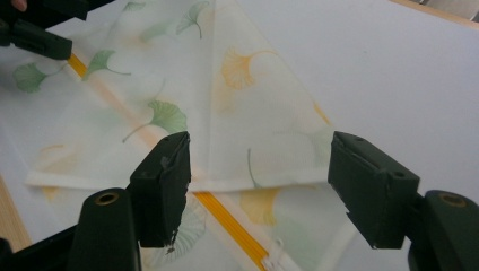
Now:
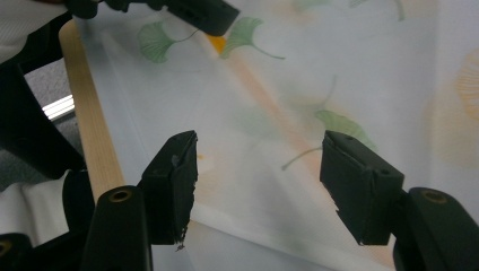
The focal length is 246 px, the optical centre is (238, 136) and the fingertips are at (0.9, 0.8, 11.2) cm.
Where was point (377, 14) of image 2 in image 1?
[191, 36]
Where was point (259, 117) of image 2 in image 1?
[109, 114]
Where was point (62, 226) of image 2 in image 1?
out of view
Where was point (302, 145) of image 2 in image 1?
[137, 124]
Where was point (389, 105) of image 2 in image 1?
[194, 90]
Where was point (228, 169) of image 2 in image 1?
[85, 150]
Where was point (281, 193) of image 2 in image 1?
[122, 157]
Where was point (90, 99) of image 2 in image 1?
out of view
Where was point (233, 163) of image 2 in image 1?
[88, 146]
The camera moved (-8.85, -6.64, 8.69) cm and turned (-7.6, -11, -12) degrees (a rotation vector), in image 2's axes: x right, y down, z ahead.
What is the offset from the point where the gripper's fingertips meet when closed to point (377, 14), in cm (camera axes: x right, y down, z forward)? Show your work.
Same point in image 1: (191, 36)
Lens distortion: small
Without the rotation = (191, 36) rotated by (7.6, 11, 12) degrees = (263, -6)
Disparity in x = 263 - 377 = -114 px
Pixels from centre = 263 - 238 = 25 px
Depth = (focal length * move right - pixels from centre * move ahead) / disparity = (246 * (-8.85) - 25 * 8.69) / (-114) = (-2177.1 - 217.25) / (-114) = -2394.35 / (-114) = 21.0 cm
Right of the camera: about 12.0 cm
Down from the camera: about -10.5 cm
Offset = (right, down, depth) - fingertips = (12.0, -10.5, 21.0) - (0.9, 0.8, 11.2) = (11.1, -11.3, 9.8) cm
Is that point where the fingertips would close? no
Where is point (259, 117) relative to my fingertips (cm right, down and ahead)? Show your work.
Same point in image 1: (109, 114)
Lens distortion: small
Without the rotation = (109, 114) rotated by (7.6, 11, 12) degrees = (172, 63)
Disparity in x = 172 - 259 = -87 px
Pixels from centre = 172 - 238 = -66 px
Depth = (focal length * move right - pixels from centre * move ahead) / disparity = (246 * (-8.85) - (-66) * 8.69) / (-87) = (-2177.1 - (-573.54)) / (-87) = -1603.56 / (-87) = 18.4 cm
Right of the camera = (x - centre x) * depth / focal length = (259 - 238) * 18.4 / 246 = 1.6 cm
Down from the camera = (y - centre y) * depth / focal length = (117 - 136) * 18.4 / 246 = -1.4 cm
Offset = (right, down, depth) - fingertips = (1.6, -1.4, 18.4) - (0.9, 0.8, 11.2) = (0.7, -2.2, 7.2) cm
Is that point where the fingertips would close? no
